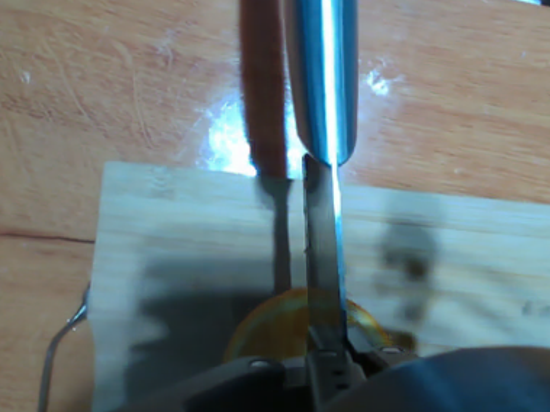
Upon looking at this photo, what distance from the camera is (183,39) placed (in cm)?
33.6

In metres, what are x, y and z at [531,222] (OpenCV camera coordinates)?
(0.124, 0.008, 0.331)

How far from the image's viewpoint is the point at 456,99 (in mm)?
347

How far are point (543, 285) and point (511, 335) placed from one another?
0.029 m

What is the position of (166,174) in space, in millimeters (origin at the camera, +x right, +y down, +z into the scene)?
(-53, -15, 318)

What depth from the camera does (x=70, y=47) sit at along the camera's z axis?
331 mm

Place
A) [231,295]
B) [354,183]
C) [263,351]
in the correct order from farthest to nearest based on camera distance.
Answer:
[354,183] > [231,295] > [263,351]

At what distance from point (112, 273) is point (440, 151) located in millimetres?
178

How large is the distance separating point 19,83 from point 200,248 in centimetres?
12.8

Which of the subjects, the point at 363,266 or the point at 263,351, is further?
the point at 363,266

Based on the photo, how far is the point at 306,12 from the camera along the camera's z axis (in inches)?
7.82

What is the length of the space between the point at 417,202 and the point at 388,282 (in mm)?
41

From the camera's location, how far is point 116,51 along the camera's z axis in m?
0.333

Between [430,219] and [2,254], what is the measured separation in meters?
0.216

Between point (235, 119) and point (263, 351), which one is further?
point (235, 119)

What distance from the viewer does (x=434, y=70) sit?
34.6 cm

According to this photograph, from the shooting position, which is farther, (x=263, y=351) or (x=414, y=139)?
(x=414, y=139)

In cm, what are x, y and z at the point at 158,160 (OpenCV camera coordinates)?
(-6.0, -2.4, 33.4)

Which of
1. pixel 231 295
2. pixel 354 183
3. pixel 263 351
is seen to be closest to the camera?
pixel 263 351

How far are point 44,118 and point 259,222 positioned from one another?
0.123 m

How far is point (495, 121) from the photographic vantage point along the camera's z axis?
0.348m

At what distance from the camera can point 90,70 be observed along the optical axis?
33.2cm

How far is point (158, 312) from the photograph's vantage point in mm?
317
